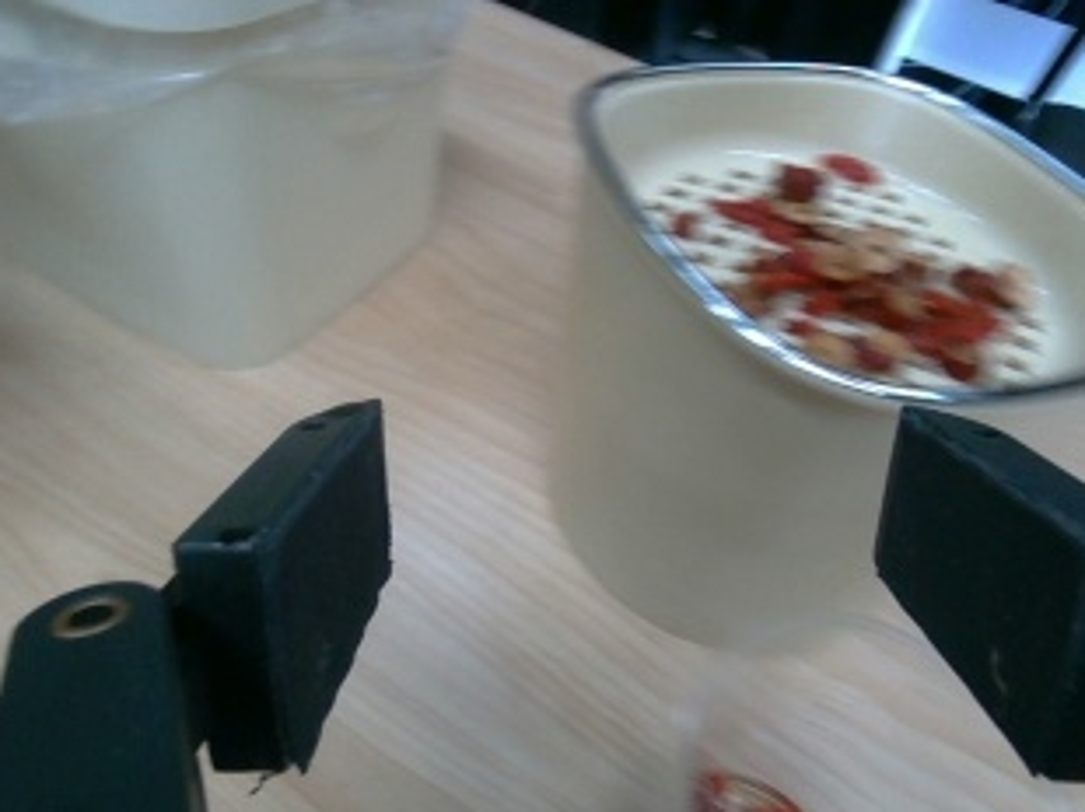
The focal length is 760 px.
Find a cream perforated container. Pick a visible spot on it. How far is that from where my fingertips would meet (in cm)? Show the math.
Where the fingertips would meet: at (618, 463), depth ≈ 11.2 cm
Cream perforated container: at (722, 435), depth ≈ 17.3 cm
Ahead = object depth − fingertip depth = 17.3 − 11.2 = 6.1 cm
Right of the fingertips ≈ 2.8 cm
Down from the fingertips ≈ -0.3 cm
Total distance = √(ahead² + right² + down²) = √(6.1² + 2.8² + (-0.3)²) = 6.7 cm
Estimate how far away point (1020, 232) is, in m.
0.23
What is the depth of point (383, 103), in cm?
27.3
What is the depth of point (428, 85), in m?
0.30
